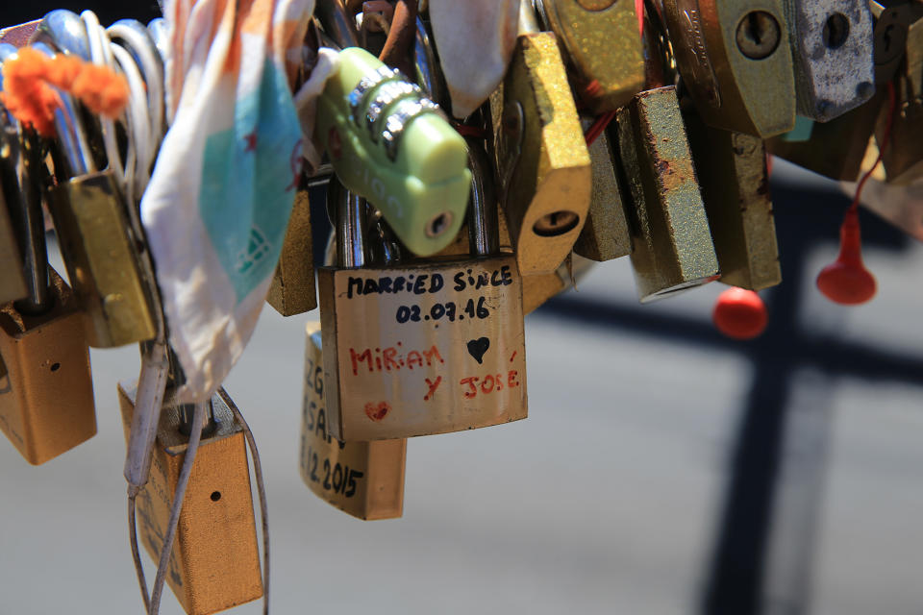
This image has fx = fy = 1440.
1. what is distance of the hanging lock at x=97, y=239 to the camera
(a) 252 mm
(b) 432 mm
a
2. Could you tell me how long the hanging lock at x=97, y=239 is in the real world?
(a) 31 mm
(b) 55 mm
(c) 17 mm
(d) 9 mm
b
